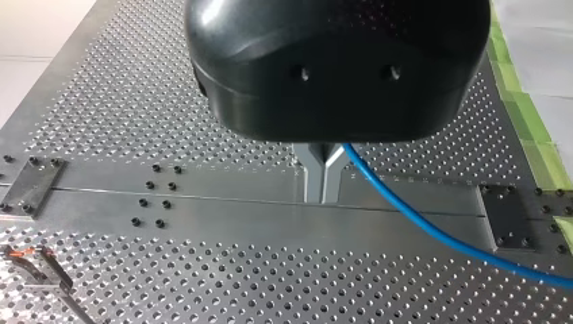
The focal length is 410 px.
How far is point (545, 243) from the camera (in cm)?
51.0
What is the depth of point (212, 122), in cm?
64.3
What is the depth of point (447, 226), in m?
0.525
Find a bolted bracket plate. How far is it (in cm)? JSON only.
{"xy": [20, 205], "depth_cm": 52.7}
